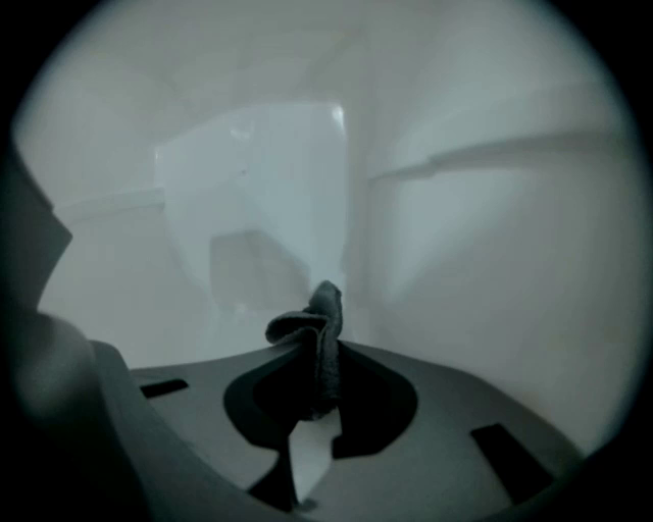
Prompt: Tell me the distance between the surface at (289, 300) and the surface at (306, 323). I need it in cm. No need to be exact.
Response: 4 centimeters

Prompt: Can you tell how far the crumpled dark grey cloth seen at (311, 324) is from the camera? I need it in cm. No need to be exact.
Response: 11 centimeters

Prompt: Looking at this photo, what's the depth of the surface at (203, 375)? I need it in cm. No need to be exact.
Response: 5 centimeters

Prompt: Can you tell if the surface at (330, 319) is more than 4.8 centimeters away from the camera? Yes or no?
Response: Yes

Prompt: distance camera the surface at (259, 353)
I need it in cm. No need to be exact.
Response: 7 centimeters

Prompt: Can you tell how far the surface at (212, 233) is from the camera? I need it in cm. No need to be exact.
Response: 12 centimeters

